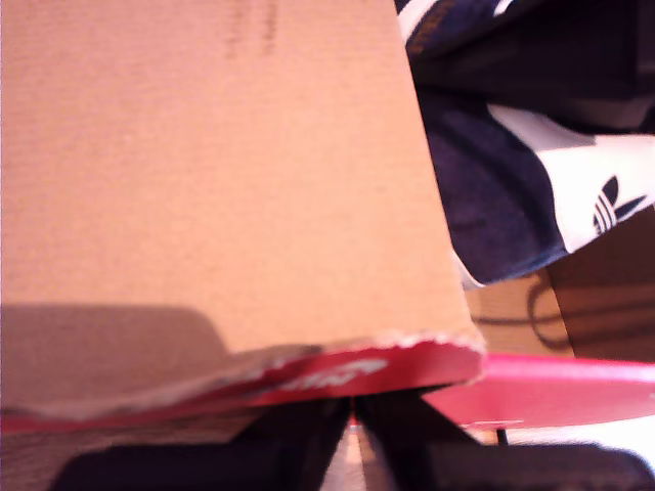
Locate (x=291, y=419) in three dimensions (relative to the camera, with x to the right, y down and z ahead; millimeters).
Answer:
(-9, 31, 87)

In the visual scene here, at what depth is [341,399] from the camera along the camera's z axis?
0.338 feet

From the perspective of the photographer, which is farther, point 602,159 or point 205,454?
point 602,159

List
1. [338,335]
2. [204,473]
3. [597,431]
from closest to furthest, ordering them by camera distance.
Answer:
[204,473]
[338,335]
[597,431]

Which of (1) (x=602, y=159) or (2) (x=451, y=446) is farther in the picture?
(1) (x=602, y=159)

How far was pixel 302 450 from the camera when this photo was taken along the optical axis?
7.1cm

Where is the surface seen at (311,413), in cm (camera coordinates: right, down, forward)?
(-0.5, 3.1, 9.0)

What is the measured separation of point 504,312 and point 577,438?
0.084 m

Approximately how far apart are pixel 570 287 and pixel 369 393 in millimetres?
271

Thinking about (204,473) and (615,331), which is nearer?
(204,473)

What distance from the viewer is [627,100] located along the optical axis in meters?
0.135

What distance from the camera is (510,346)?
11.23 inches

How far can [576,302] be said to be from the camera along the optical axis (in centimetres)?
31.7

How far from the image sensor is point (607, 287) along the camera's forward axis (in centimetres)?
29.6

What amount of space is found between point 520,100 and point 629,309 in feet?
0.613

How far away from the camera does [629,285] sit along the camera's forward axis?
0.284 meters

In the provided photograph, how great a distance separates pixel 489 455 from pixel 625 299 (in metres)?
0.279

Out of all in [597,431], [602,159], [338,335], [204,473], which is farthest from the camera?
[597,431]

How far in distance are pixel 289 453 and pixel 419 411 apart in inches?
1.35

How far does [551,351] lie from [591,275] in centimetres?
5.7

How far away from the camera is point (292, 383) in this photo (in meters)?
0.084

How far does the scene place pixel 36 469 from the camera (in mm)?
143

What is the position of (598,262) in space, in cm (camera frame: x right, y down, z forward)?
(16.9, 0.5, 30.3)
